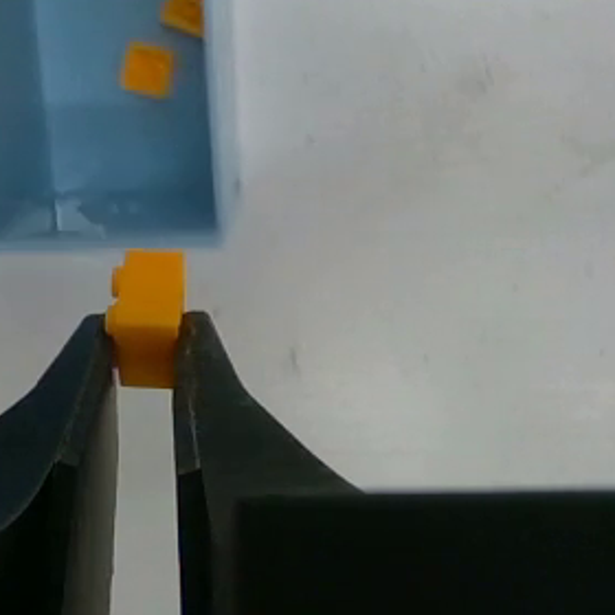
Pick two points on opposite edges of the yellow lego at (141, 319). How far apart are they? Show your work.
Real span ≈ 1.2 cm
Edges: (106, 319), (181, 319)
Span in pixels = 181 − 106 = 75 px
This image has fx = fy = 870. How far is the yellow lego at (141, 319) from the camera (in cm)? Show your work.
Depth = focal length × real span / span in pixels = 870 × 1.2 / 75 = 13.9 cm
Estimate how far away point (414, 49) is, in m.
0.299
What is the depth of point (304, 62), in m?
0.305
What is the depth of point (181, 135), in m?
0.312
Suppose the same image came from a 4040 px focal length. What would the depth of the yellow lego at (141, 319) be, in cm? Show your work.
Depth = focal length × real span / span in pixels = 4040 × 1.2 / 75 = 64.6 cm
